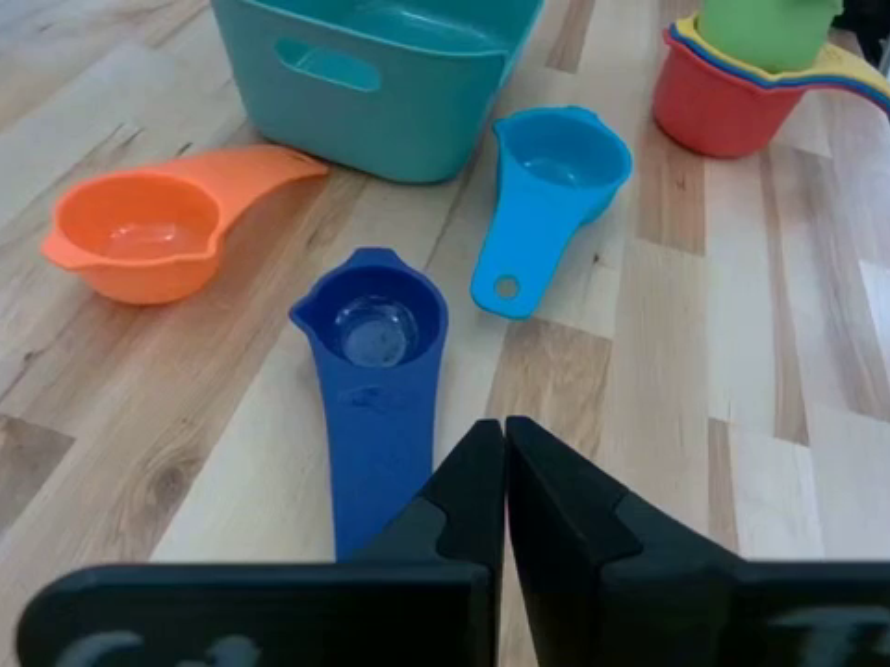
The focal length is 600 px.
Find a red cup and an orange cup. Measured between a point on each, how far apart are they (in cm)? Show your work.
Red cup: at (724, 113), depth ~ 34.7 cm
Orange cup: at (147, 219), depth ~ 24.9 cm
Difference in the image plane ~ 29.7 cm
Depth difference = 34.7 - 24.9 = 9.8 cm
Straight-line distance = sqrt(difference in the image plane**2 + depth difference**2) = sqrt(29.7**2 + 9.8**2) = 31.3 cm
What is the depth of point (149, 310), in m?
0.241
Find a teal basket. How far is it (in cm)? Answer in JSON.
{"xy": [369, 75], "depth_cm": 26.4}
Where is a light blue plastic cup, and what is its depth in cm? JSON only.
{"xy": [562, 154], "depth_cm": 32.1}
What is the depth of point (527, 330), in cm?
26.2
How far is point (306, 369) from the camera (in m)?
0.234
